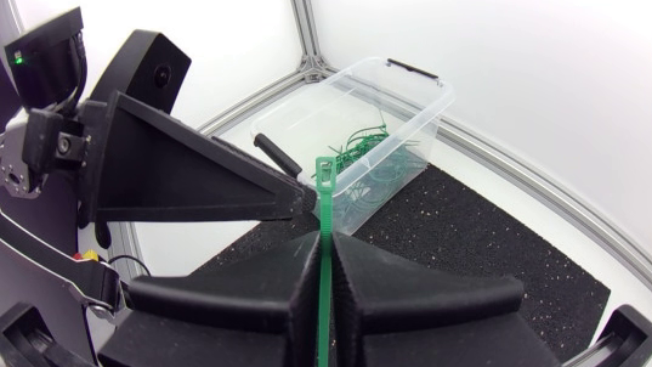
Give me the range from the camera to the surface at 510,0. Measure in cm. Just the number.
=> 29.0
depth from camera for the surface at 437,212
Measure in cm. Just the number.
=> 45.0
If you measured from the camera, would the surface at 380,16 or the surface at 312,75 be closer?
=> surface at 380,16
What depth does the camera see the surface at 525,265 at (cm)? Just the number.
=> 34.8
Which is nearer in depth, the surface at 425,187 or the surface at 276,343?
=> surface at 276,343
Distance of the surface at 425,187 relative to the surface at 510,0 (cm)? Just the number.
=> 36.8
Measure the straight-line distance from the surface at 312,75 to the surface at 525,265. Measure in cm. Just the number.
=> 75.1
